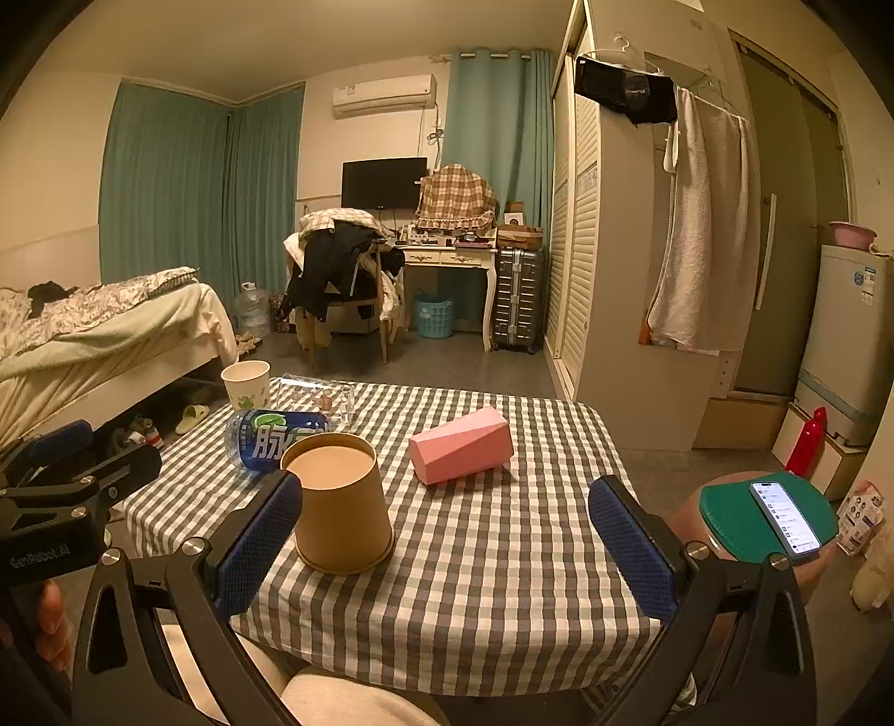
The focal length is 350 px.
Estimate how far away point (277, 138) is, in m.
2.49
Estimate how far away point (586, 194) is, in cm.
139.2
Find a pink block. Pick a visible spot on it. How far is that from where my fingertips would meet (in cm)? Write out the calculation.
Where the fingertips would meet: pixel (450, 469), depth ~ 12.9 cm
Pink block: pixel (473, 442), depth ~ 33.6 cm
Ahead = object depth - fingertip depth = 33.6 - 12.9 = 20.7 cm
Right of the fingertips ~ 2.5 cm
Down from the fingertips ~ 3.0 cm
Distance = sqrt(ahead**2 + right**2 + down**2) = sqrt(20.7**2 + 2.5**2 + 3.0**2) = 21.1 cm
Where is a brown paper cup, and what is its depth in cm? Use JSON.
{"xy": [342, 530], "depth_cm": 21.9}
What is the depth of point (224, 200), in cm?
273.4
